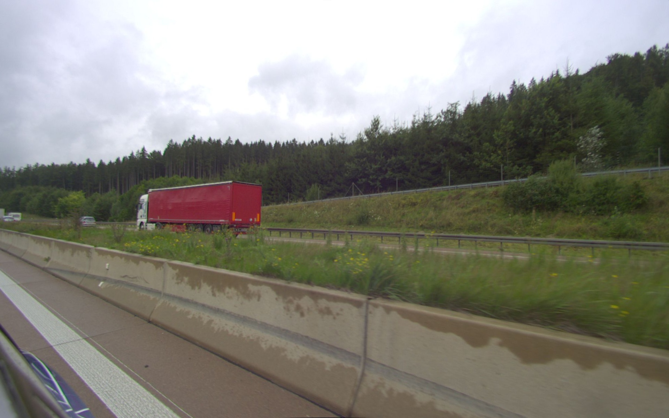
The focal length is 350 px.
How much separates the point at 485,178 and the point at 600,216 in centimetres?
1563

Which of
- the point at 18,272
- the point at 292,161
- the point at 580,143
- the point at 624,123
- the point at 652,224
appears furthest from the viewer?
the point at 292,161

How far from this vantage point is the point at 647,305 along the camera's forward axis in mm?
1819

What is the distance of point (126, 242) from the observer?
868 centimetres

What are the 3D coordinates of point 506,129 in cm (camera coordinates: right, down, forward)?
(1745, -746, 3418)

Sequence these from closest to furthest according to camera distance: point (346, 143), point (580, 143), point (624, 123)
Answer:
point (580, 143), point (624, 123), point (346, 143)

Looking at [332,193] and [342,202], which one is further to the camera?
[332,193]

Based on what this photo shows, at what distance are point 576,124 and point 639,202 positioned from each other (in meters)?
16.8

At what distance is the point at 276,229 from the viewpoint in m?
24.2

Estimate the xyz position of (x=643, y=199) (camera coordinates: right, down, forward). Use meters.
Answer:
(18.51, -0.49, 20.52)

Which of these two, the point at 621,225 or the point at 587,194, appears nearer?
the point at 621,225

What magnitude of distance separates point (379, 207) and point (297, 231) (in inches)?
348

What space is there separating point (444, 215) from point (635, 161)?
21.7 m

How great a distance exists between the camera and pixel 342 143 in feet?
158

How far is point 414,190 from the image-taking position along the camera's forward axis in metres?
34.5

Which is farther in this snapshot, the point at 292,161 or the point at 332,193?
the point at 292,161

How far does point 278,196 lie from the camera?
24.5 meters

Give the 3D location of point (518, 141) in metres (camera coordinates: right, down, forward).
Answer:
(19.57, -6.62, 35.98)

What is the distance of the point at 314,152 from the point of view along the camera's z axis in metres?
55.8

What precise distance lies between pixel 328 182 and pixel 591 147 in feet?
97.9

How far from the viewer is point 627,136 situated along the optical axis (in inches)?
1399

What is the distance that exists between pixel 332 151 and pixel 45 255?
41.2 m

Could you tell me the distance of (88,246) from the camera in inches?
309
